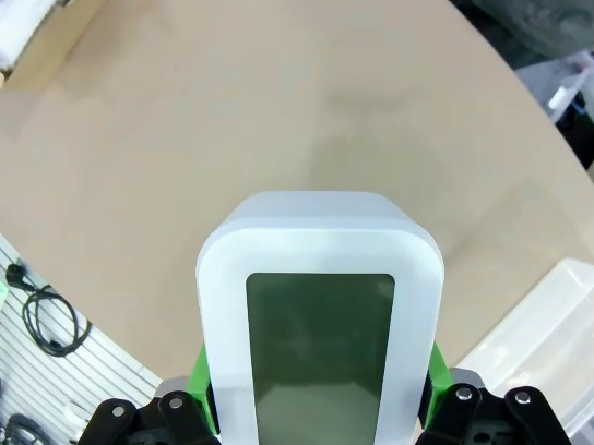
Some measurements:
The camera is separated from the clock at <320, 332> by 10 cm.
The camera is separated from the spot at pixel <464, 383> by 10 cm.
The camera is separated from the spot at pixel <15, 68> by 32 cm.
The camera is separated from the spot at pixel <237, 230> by 10 cm.
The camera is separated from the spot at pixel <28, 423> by 67 cm.
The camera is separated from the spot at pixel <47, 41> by 34 cm.
